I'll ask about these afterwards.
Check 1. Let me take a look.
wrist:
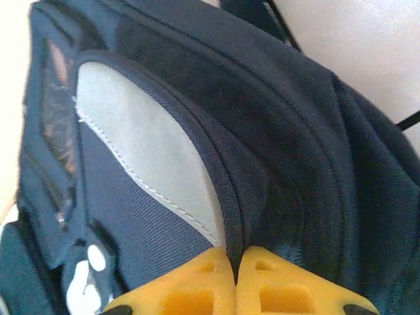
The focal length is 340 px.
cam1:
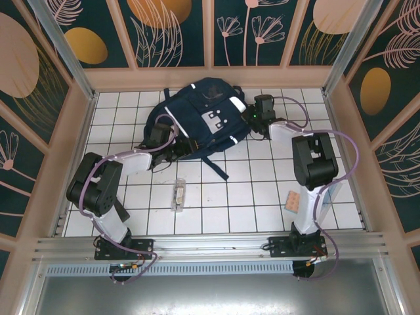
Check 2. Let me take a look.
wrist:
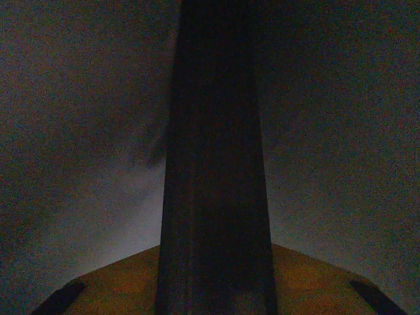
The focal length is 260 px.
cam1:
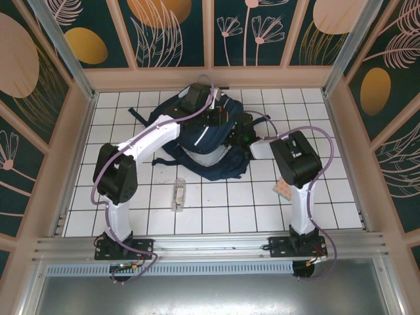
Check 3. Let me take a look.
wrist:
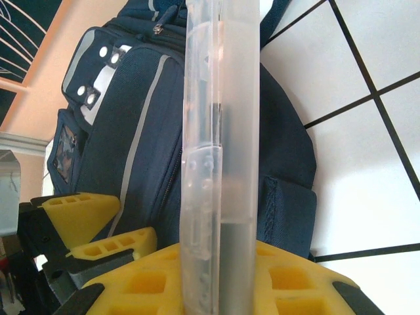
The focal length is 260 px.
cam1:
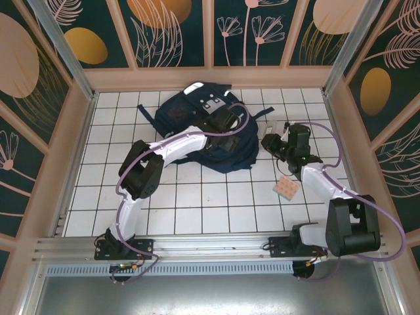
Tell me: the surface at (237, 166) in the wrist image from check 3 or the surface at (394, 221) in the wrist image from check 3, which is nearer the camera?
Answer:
The surface at (237, 166) in the wrist image from check 3.
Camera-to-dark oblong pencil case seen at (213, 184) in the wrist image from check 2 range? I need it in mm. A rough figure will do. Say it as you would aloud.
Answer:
Seventy millimetres.
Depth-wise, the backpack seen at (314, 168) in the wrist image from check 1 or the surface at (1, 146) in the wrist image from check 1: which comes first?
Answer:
The backpack seen at (314, 168) in the wrist image from check 1.
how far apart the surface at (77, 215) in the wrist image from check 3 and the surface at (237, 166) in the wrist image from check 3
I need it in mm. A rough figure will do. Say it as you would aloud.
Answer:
Two hundred seven millimetres.
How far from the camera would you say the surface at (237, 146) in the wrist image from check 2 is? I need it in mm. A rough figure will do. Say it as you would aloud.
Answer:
Seventy-four millimetres.
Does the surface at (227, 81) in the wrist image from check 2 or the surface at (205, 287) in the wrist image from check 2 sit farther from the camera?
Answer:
The surface at (227, 81) in the wrist image from check 2.
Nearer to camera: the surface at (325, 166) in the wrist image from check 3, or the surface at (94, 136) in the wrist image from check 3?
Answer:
The surface at (325, 166) in the wrist image from check 3.
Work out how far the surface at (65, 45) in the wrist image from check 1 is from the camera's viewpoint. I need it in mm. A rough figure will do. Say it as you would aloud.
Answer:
Two hundred fifteen millimetres.
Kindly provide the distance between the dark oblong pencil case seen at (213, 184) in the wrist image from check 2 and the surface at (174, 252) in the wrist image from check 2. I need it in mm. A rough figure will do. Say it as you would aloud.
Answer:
Twenty millimetres.
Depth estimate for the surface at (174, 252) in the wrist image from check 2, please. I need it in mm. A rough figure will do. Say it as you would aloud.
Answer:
Sixty-four millimetres.
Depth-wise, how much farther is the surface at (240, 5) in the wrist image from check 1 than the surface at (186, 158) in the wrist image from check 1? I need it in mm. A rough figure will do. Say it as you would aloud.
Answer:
Eighty-four millimetres.
